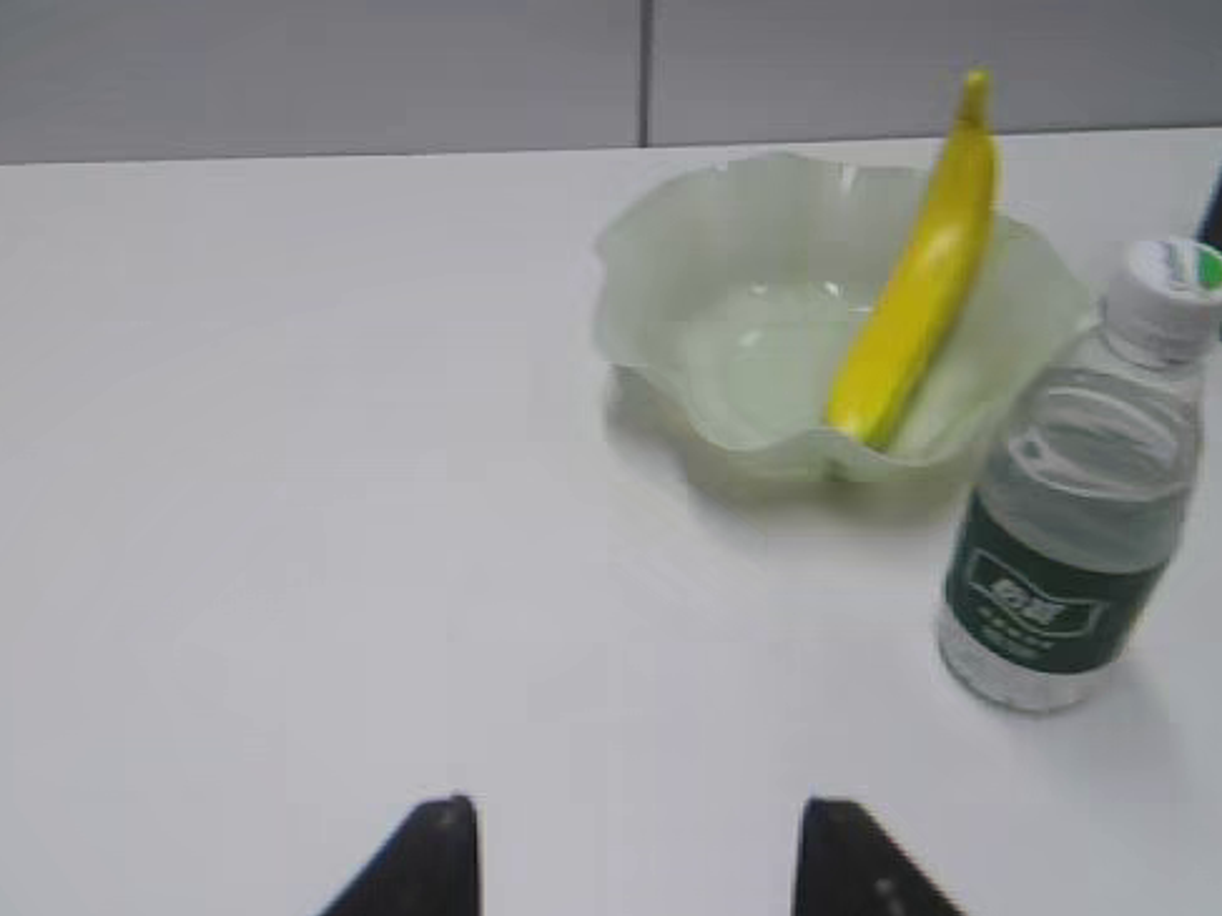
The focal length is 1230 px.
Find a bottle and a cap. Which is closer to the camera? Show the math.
Bottle: pixel (1077, 503), depth ≈ 37.1 cm
Cap: pixel (1173, 294), depth ≈ 32.8 cm
Depths: 32.8 < 37.1
Closer to the camera: cap
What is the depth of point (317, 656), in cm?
44.7
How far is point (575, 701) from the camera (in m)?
0.436
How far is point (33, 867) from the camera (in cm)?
38.8
